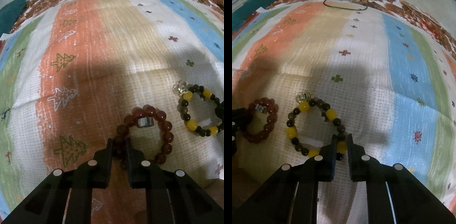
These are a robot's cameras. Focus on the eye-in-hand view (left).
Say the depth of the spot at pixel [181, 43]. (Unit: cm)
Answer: 14.3
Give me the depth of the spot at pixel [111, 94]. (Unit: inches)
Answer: 5.2
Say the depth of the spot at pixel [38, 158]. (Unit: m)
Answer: 0.115
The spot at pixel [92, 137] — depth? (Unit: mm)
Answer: 119
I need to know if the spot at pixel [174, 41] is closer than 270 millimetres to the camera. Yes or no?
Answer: yes
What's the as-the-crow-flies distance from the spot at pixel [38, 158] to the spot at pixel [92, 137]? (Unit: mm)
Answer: 81
